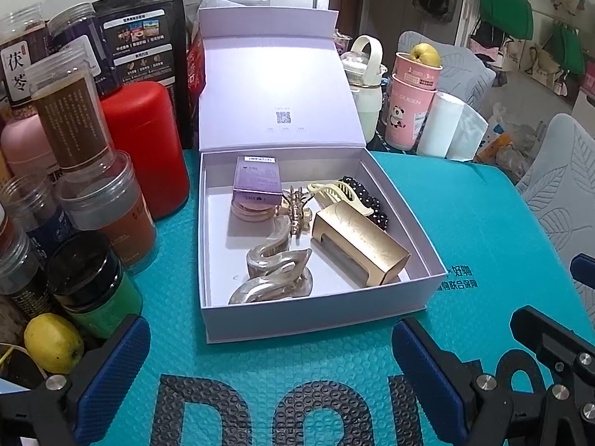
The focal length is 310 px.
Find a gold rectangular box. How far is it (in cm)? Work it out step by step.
Pixel: (337, 222)
Endpoints: (318, 211), (397, 276)
Apparent size = sqrt((397 - 318)^2 + (276 - 211)^2) = 102 px
Real size ≈ 10.6 cm
Distance = focal length * real size / apparent size = 310 * 10.6 / 102 = 32.2 cm
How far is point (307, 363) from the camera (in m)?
0.245
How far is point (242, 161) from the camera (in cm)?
36.6
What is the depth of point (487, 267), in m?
0.323
